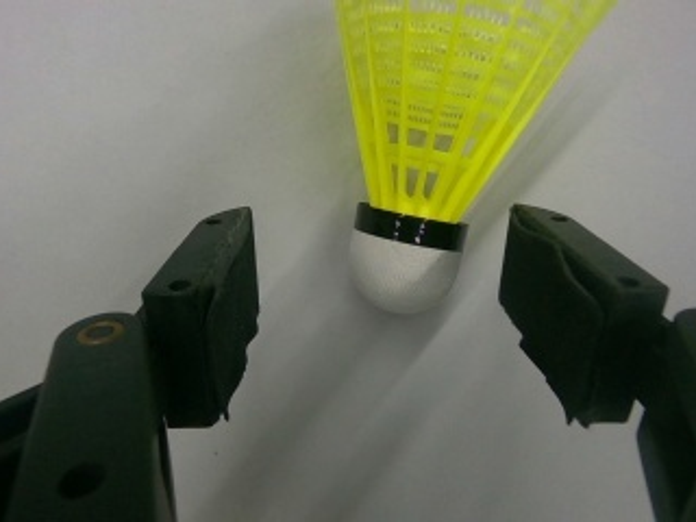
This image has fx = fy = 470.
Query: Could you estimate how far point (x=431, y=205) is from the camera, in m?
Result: It's roughly 0.103 metres from the lens.
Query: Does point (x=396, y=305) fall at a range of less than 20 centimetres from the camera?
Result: Yep.
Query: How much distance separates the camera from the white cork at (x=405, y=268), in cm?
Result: Close to 10.4 centimetres.
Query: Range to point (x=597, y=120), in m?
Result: 0.141 metres from the camera.
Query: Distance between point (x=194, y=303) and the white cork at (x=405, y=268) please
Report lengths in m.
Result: approx 0.050 metres
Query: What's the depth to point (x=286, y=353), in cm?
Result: It's roughly 12.4 centimetres from the lens.
